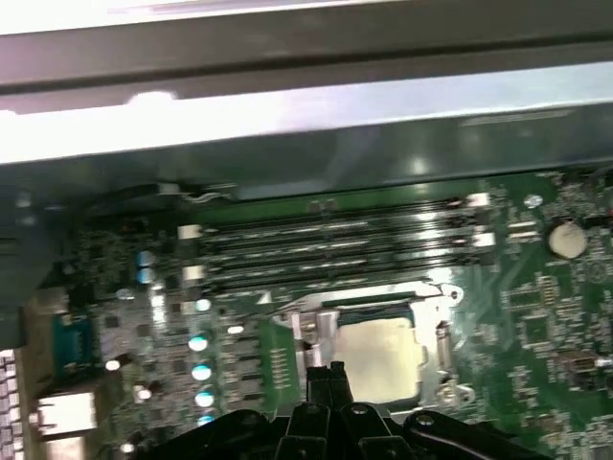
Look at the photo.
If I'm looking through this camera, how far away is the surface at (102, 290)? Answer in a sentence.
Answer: The range from the camera to the surface at (102, 290) is 20.0 centimetres.
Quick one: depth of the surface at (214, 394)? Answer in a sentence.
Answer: The camera is separated from the surface at (214, 394) by 20.0 centimetres.
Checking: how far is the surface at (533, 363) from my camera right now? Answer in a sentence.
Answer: From where the picture was taken, the surface at (533, 363) is about 21.0 centimetres away.
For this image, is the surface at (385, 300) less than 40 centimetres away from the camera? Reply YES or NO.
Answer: YES
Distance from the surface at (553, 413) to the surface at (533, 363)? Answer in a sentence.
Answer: The direct distance between the surface at (533, 363) and the surface at (553, 413) works out to 3.0 centimetres.
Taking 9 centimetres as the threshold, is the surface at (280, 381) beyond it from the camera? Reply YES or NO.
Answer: YES
